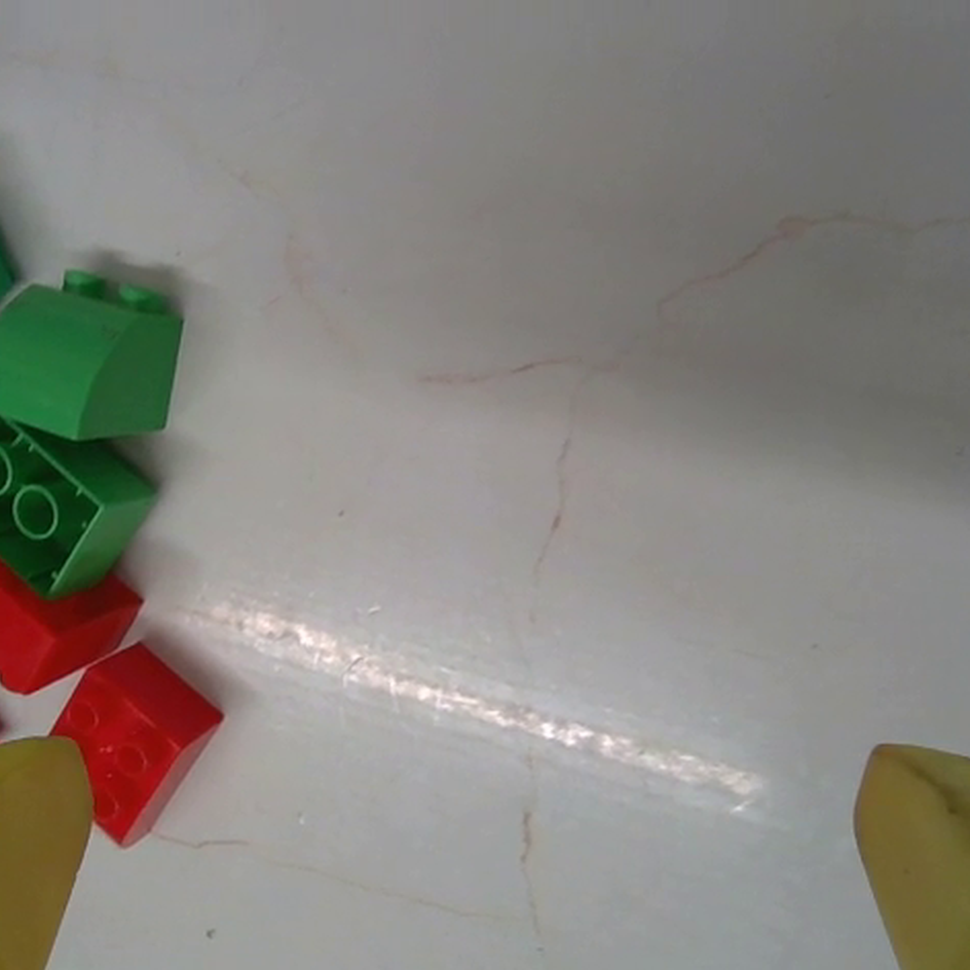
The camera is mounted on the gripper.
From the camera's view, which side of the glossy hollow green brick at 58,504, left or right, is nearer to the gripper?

right

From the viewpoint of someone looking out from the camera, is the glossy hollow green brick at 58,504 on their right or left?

left

